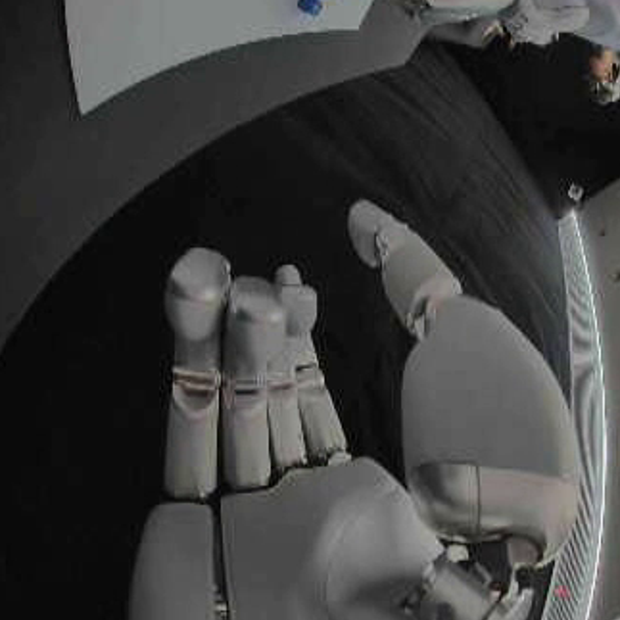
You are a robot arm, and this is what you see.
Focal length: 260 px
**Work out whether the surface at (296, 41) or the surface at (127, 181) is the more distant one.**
I think the surface at (296, 41).

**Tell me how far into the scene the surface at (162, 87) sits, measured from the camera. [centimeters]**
The camera is 17.5 cm from the surface at (162, 87).

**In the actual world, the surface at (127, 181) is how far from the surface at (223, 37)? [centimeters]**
Roughly 14.3 cm in a straight line.

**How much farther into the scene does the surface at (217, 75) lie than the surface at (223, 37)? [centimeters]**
Something like 3.6 cm.

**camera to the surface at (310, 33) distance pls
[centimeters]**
Looks like 26.4 cm.

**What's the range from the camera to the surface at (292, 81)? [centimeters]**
About 33.4 cm.

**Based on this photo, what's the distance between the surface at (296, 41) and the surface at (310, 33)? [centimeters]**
Just about 2.2 cm.

